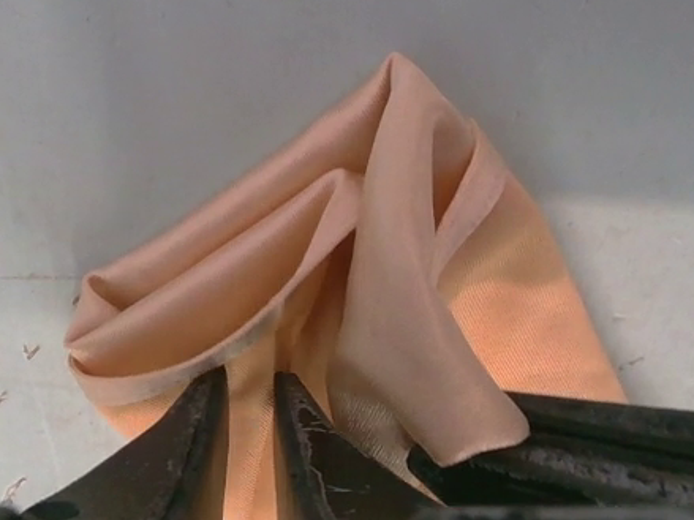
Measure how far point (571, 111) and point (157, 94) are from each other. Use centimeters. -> About 8.1 cm.
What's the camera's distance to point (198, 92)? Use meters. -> Around 0.129 m.
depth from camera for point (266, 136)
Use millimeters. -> I'd estimate 134 mm.
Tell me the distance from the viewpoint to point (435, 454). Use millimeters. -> Maybe 99 mm.
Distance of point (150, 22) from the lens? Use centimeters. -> The depth is 12.2 cm.
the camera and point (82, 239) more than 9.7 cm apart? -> Yep
